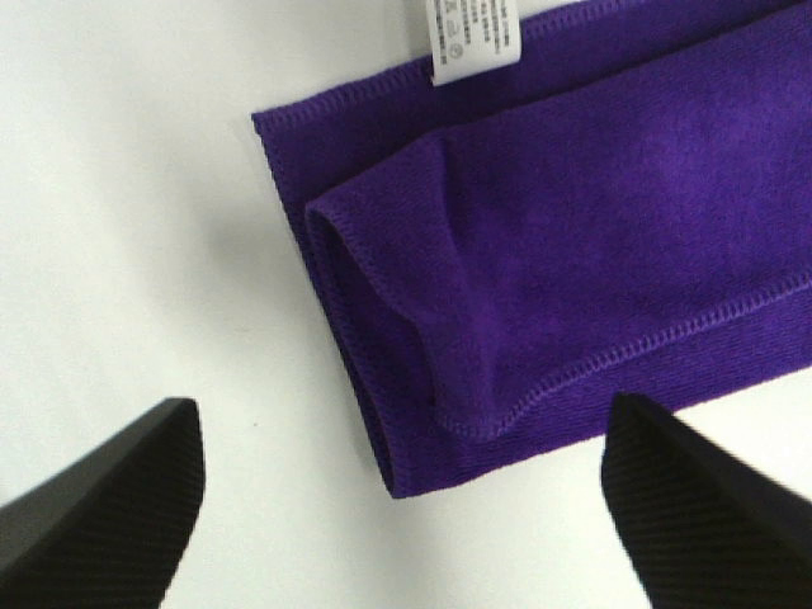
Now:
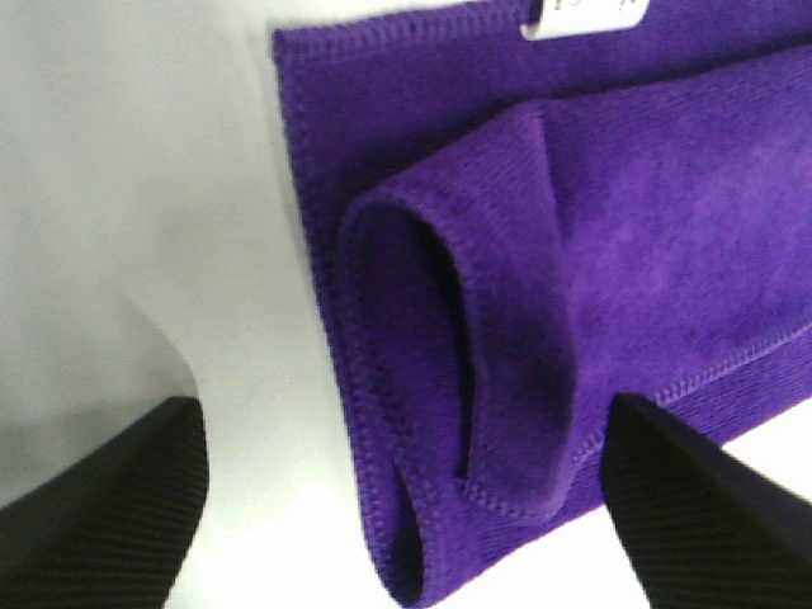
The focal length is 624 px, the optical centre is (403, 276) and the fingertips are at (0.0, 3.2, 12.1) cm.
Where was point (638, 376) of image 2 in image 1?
[589, 334]
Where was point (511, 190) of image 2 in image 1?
[395, 192]
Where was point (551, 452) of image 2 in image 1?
[469, 379]
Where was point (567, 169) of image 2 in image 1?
[462, 174]
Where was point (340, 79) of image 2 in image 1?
[302, 135]
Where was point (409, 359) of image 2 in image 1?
[378, 318]
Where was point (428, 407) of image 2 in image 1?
[402, 353]
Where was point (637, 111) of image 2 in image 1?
[514, 124]
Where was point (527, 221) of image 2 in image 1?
[404, 213]
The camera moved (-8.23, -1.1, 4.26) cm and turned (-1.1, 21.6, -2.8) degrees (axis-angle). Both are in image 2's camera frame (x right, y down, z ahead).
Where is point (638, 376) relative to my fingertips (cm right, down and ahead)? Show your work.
Match in image 1: (589, 334)
Lens distortion: small
Without the rotation = (589, 334) rotated by (1.1, -21.6, 2.8) degrees = (346, 323)
Shift in x = 346 - 638 = -292 px
Pixels from centre = 346 - 403 = -57 px
Depth = (focal length * move right - pixels from centre * move ahead) / shift = (624 * (-8.23) - (-57) * 4.26) / (-292) = (-5135.52 - (-242.82)) / (-292) = -4892.7 / (-292) = 16.8 cm
Right of the camera = (x - centre x) * depth / focal length = (638 - 403) * 16.8 / 624 = 6.3 cm
Down from the camera = (y - centre y) * depth / focal length = (376 - 276) * 16.8 / 624 = 2.7 cm
Offset = (right, down, depth) - fingertips = (6.3, 2.7, 16.8) - (0.0, 3.2, 12.1) = (6.3, -0.5, 4.7) cm
Is that point where the fingertips would close? no
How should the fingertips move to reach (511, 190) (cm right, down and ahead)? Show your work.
Match in image 1: (395, 192)
Lens distortion: small
Without the rotation = (395, 192) rotated by (1.1, -21.6, 2.8) degrees = (151, 166)
Shift in x = 151 - 511 = -360 px
Pixels from centre = 151 - 403 = -252 px
Depth = (focal length * move right - pixels from centre * move ahead) / shift = (624 * (-8.23) - (-252) * 4.26) / (-360) = (-5135.52 - (-1073.52)) / (-360) = -4062 / (-360) = 11.3 cm
Right of the camera = (x - centre x) * depth / focal length = (511 - 403) * 11.3 / 624 = 2.0 cm
Down from the camera = (y - centre y) * depth / focal length = (190 - 276) * 11.3 / 624 = -1.6 cm
Offset = (right, down, depth) - fingertips = (2.0, -1.6, 11.3) - (0.0, 3.2, 12.1) = (2.0, -4.8, -0.8) cm
Is that point where the fingertips would close? no
